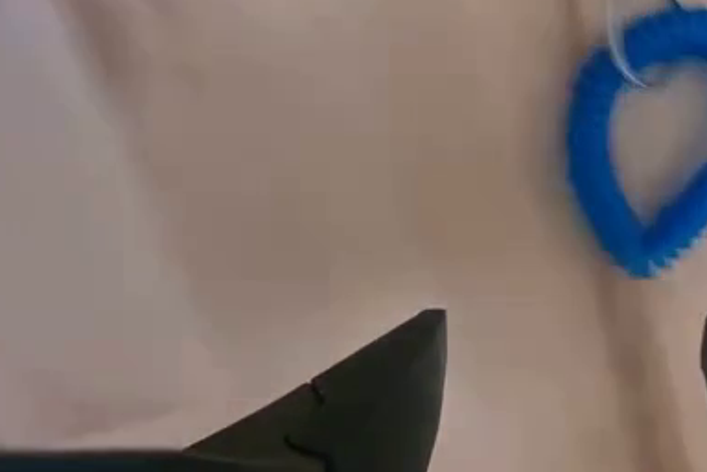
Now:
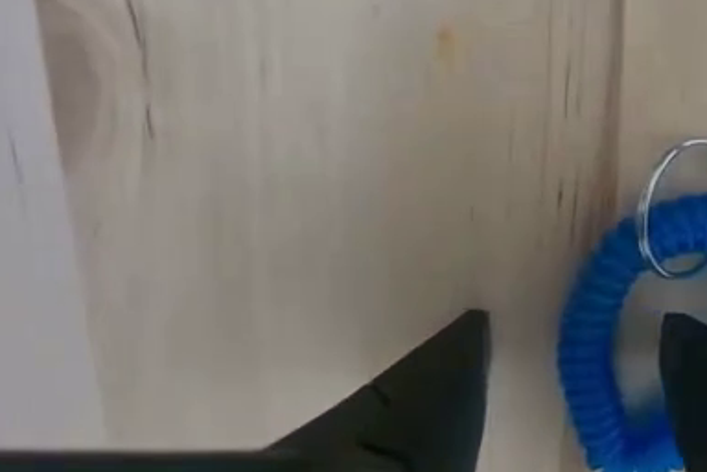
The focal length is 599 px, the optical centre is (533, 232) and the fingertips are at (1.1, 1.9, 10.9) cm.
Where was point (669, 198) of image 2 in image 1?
[627, 20]
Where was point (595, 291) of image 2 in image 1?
[587, 112]
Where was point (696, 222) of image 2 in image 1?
[659, 36]
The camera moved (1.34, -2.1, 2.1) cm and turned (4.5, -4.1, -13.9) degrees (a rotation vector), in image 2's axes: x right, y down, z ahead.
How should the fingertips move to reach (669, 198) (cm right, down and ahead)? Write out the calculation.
In image 1: (627, 20)
Lens distortion: small
With the camera's turn undone = (627, 20) rotated by (-4.5, 4.1, 13.9) degrees = (711, 102)
Parallax in y = 102 − 198 = -96 px
Pixels from centre = 102 − 232 = -130 px
Depth = (focal length × move down − pixels from centre × move ahead) ÷ parallax = (599 × (-2.1) − (-130) × 2.1) ÷ (-96) = (-1257.9 − (-273)) ÷ (-96) = -984.9 ÷ (-96) = 10.3 cm
Right of the camera = (x − centre x) × depth ÷ focal length = (669 − 533) × 10.3 ÷ 599 = 2.3 cm
Down from the camera = (y − centre y) × depth ÷ focal length = (198 − 232) × 10.3 ÷ 599 = -0.6 cm
From the fingertips = (right, down, depth) − fingertips = (2.3, -0.6, 10.3) − (1.1, 1.9, 10.9) = (1.2, -2.5, -0.6) cm
Between the fingers? no
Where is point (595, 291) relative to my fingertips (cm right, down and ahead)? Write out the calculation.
In image 1: (587, 112)
Lens distortion: small
With the camera's turn undone = (587, 112) rotated by (-4.5, 4.1, 13.9) degrees = (651, 180)
Parallax in y = 180 − 291 = -111 px
Pixels from centre = 180 − 232 = -52 px
Depth = (focal length × move down − pixels from centre × move ahead) ÷ parallax = (599 × (-2.1) − (-52) × 2.1) ÷ (-111) = (-1257.9 − (-109.2)) ÷ (-111) = -1148.7 ÷ (-111) = 10.3 cm
Right of the camera = (x − centre x) × depth ÷ focal length = (595 − 533) × 10.3 ÷ 599 = 1.1 cm
Down from the camera = (y − centre y) × depth ÷ focal length = (291 − 232) × 10.3 ÷ 599 = 1.0 cm
From the fingertips = (right, down, depth) − fingertips = (1.1, 1.0, 10.3) − (1.1, 1.9, 10.9) = (0.0, -0.9, -0.6) cm
Between the fingers? yes
